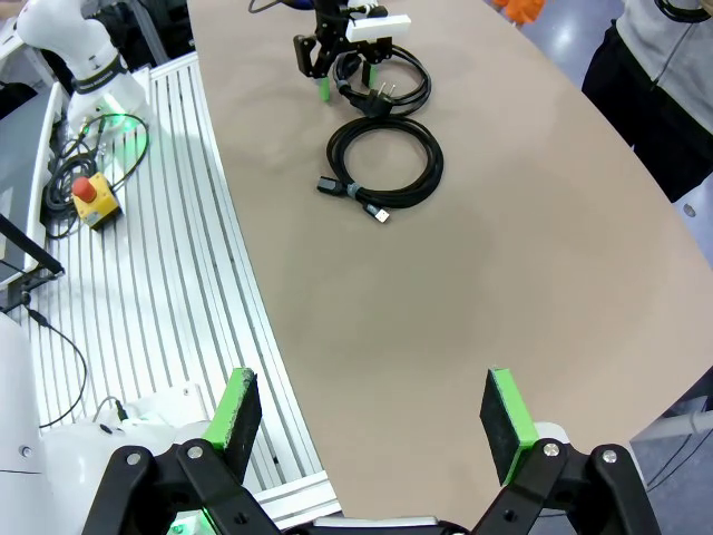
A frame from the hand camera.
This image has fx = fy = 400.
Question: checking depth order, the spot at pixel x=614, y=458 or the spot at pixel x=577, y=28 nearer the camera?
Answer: the spot at pixel x=614, y=458

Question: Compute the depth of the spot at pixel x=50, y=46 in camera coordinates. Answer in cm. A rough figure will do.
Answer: 50 centimetres

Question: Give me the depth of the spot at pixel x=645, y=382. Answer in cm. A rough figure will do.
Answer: 38 centimetres

